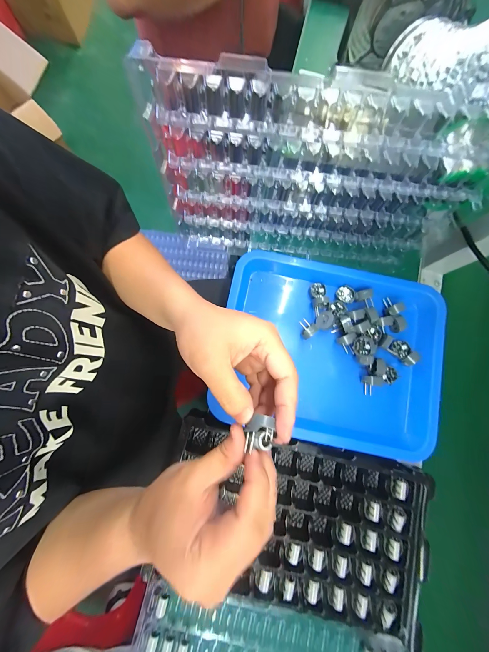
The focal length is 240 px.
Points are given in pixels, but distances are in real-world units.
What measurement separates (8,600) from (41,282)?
0.290m

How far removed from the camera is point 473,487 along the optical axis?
1.813 ft

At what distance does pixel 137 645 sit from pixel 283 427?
399mm

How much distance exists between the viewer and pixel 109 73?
1419 mm

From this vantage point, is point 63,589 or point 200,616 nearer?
point 63,589

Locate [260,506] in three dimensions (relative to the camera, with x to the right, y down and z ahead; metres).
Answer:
(0.010, 0.113, 0.147)

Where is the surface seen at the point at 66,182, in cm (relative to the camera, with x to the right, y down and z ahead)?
(-17.8, -14.3, 23.7)

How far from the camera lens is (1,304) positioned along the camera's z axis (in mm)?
173

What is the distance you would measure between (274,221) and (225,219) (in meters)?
0.072

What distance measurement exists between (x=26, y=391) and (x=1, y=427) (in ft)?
0.101

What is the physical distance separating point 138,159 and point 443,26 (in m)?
1.819

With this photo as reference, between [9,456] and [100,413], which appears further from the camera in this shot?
[100,413]

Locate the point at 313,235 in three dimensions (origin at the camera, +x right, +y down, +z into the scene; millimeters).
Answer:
(103, -135, 352)

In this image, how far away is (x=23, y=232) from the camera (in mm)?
188

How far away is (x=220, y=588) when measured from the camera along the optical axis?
147mm

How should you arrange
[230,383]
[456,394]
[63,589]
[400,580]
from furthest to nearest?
[456,394] > [400,580] > [63,589] > [230,383]

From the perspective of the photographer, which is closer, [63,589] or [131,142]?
[63,589]

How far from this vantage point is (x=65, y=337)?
219 mm

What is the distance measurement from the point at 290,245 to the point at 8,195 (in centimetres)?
32.9

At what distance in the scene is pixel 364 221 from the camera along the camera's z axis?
325 mm

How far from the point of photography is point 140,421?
31.5 cm

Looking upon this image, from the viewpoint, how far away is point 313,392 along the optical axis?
38.1cm

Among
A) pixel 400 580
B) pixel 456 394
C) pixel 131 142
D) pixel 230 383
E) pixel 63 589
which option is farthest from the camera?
pixel 131 142
